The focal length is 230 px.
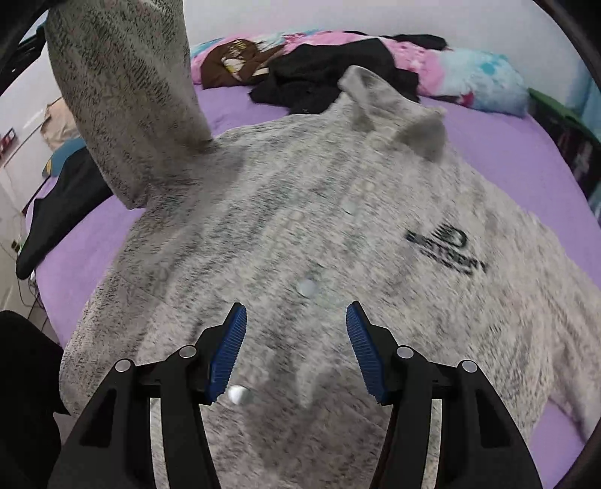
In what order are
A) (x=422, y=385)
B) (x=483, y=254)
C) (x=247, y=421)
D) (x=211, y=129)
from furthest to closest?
(x=211, y=129) > (x=483, y=254) > (x=247, y=421) > (x=422, y=385)

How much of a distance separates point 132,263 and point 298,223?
21.8cm

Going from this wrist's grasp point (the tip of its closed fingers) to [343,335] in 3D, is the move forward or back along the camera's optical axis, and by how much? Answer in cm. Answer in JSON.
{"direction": "forward", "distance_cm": 4.4}

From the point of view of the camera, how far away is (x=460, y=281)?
17.4 centimetres

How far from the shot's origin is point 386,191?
245 millimetres

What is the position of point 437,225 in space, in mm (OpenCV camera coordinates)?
(151, -28, 211)

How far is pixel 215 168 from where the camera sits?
32.7cm

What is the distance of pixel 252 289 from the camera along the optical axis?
0.207 m

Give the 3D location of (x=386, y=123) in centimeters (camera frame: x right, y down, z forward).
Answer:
(12.7, -18.0, 26.8)

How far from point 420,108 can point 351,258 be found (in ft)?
1.137

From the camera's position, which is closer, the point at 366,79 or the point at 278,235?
the point at 278,235

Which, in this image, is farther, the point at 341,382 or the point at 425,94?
the point at 425,94

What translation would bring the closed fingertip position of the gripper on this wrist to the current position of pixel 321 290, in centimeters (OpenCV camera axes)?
(2.1, -0.4, 6.8)

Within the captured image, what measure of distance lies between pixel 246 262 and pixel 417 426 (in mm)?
204

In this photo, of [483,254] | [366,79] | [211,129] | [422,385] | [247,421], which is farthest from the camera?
[211,129]

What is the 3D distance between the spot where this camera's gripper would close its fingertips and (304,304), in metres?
0.064

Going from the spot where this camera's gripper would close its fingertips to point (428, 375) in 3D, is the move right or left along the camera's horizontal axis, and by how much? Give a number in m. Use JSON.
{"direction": "right", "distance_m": 0.041}

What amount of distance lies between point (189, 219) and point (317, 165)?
6.97 inches

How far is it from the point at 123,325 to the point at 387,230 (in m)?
0.313

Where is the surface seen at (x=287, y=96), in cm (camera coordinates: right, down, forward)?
(-2.0, -38.4, 48.0)

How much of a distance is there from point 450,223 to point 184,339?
293 millimetres

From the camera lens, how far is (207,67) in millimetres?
727

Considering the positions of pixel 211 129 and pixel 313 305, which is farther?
pixel 211 129

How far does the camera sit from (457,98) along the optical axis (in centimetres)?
48.6

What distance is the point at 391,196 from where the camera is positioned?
241 millimetres

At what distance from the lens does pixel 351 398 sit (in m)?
0.147

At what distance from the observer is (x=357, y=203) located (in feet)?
0.792
